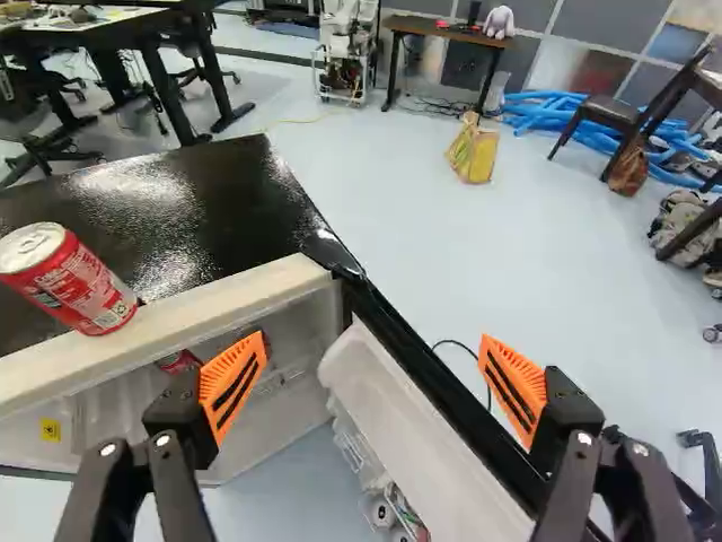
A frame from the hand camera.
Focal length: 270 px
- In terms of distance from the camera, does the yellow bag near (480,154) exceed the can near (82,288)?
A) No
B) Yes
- B
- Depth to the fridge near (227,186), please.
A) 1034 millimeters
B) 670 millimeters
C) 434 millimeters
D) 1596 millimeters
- C
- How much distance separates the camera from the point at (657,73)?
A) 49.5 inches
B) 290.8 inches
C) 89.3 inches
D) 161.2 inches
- C
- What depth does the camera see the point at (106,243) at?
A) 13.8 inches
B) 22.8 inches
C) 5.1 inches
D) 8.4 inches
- A
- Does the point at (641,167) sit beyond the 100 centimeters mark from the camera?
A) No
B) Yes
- B
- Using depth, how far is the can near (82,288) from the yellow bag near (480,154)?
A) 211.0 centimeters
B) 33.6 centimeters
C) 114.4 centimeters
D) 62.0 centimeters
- A
